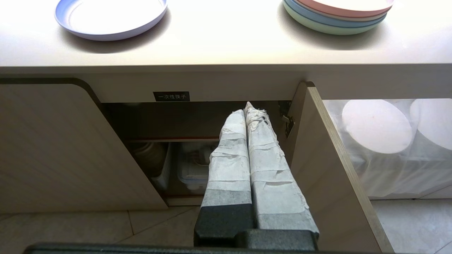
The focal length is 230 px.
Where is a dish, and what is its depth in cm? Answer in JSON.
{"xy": [110, 17], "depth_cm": 41.4}
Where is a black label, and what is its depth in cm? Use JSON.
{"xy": [171, 96], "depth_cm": 43.7}
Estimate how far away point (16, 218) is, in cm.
107.5
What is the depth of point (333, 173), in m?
0.34
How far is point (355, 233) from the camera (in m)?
0.30
